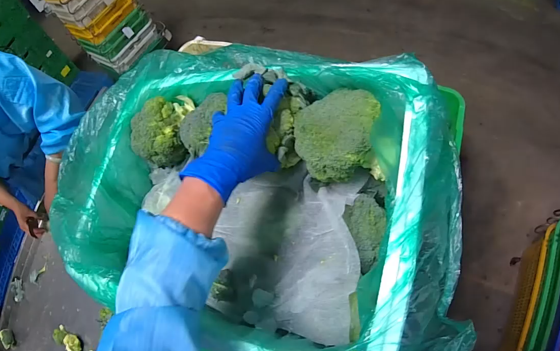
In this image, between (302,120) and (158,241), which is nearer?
(158,241)

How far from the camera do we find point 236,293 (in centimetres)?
44.3

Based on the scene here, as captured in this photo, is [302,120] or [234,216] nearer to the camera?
[302,120]

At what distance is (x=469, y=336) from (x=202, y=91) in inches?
22.52

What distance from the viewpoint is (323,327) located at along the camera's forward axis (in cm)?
38.3

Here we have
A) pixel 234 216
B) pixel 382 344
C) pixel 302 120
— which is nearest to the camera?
pixel 382 344

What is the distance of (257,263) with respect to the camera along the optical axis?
1.518 feet

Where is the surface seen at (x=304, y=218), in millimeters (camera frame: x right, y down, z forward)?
(37, 66, 481)

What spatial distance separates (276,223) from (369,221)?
0.465 feet

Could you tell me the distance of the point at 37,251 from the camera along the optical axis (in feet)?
2.678

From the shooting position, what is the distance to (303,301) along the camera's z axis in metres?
0.398

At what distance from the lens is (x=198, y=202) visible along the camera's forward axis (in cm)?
31.5

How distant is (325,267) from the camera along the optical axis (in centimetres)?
41.7

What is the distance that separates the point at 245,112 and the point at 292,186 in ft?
0.528

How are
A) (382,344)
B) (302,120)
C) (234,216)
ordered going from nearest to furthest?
(382,344) < (302,120) < (234,216)

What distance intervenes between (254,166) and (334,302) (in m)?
0.198

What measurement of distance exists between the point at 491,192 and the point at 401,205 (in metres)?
1.277

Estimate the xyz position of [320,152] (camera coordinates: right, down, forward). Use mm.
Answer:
(50, -29, 387)

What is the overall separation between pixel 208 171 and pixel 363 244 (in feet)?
0.769

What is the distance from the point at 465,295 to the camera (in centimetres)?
122.2

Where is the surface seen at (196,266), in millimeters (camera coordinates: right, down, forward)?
(-79, 84, 277)

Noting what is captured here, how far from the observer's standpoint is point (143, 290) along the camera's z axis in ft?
0.847
